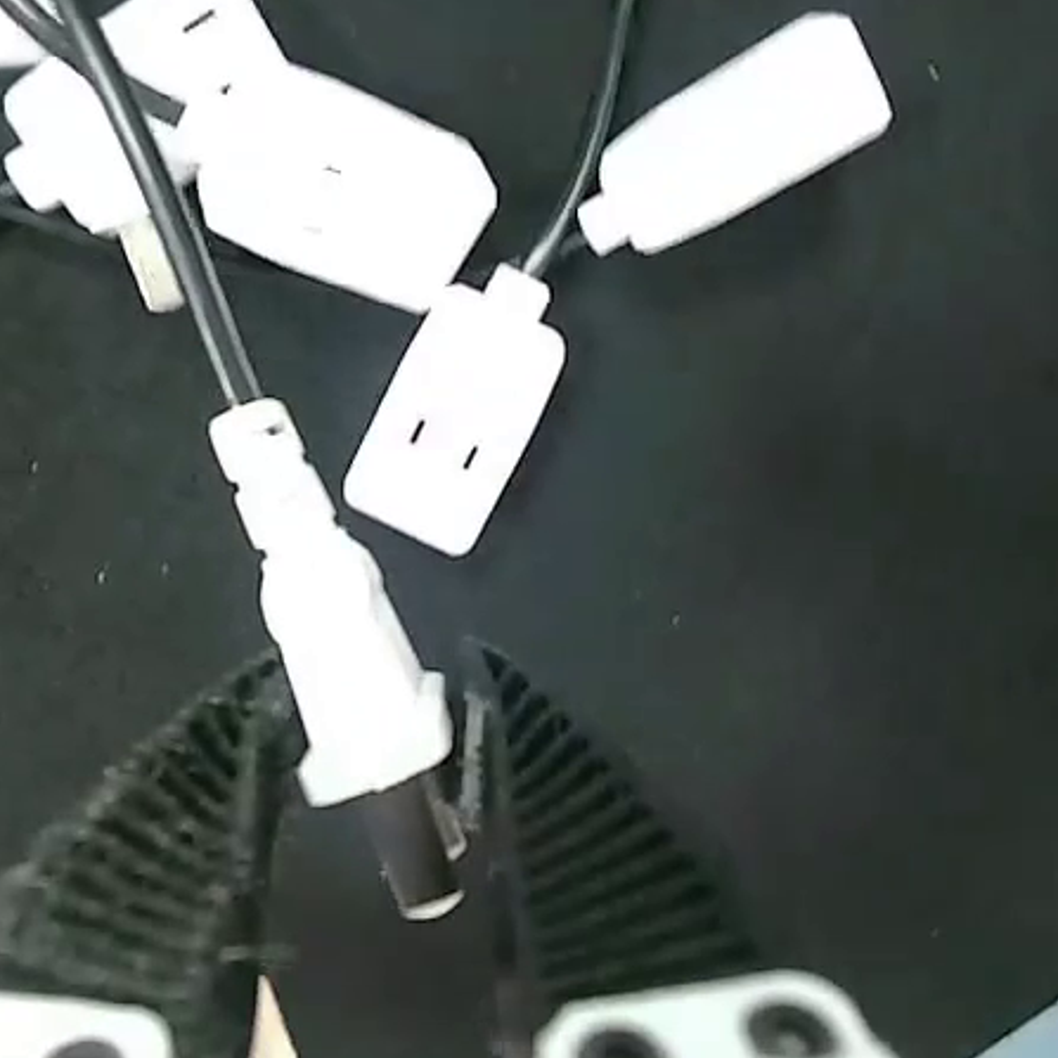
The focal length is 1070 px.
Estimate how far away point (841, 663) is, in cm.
25.9
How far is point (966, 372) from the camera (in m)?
0.239
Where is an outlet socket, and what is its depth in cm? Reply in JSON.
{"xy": [455, 417], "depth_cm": 21.2}
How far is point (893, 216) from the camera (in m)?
0.228
